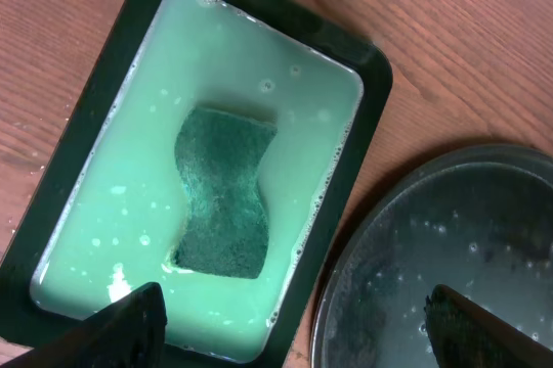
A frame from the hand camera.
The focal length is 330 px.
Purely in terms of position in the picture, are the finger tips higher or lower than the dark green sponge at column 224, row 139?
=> In the picture, the finger tips appear lower than the dark green sponge at column 224, row 139.
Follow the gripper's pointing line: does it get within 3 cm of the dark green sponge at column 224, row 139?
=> no
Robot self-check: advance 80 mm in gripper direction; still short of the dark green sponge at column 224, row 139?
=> yes
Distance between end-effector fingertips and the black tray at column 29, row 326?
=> The fingertips are 0.210 m from the black tray at column 29, row 326.
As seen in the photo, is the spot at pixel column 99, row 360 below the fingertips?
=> Yes.
